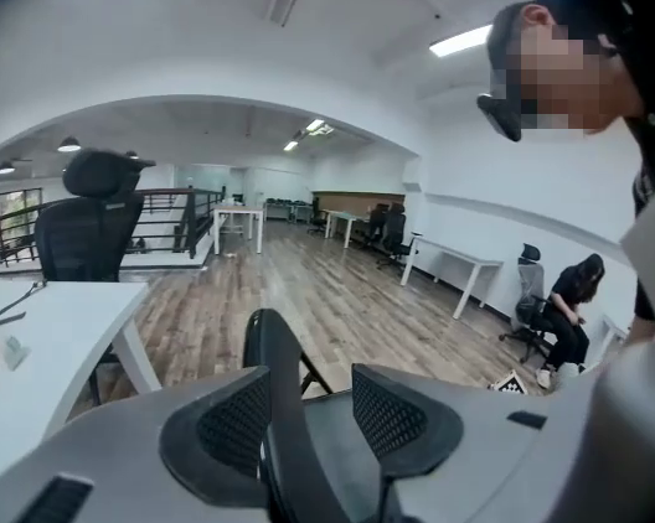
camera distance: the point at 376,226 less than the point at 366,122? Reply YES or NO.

NO

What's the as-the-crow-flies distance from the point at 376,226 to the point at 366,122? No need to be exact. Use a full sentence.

The direct distance between the point at 376,226 and the point at 366,122 works out to 2.1 metres.

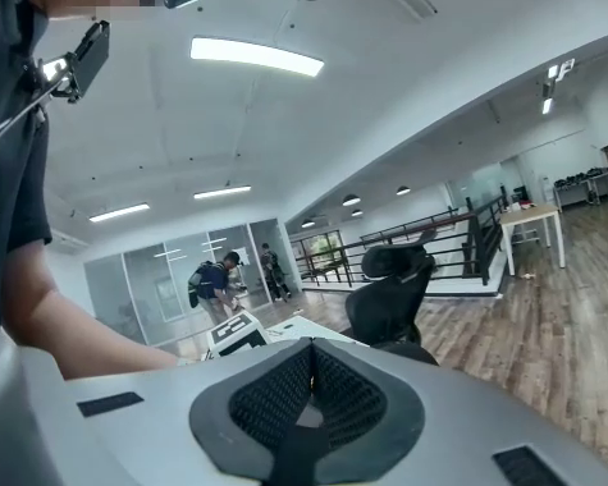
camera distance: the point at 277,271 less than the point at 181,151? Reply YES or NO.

NO

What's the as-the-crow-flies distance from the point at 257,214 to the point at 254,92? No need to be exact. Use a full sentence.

The direct distance between the point at 257,214 and the point at 254,92 works out to 3.3 metres.

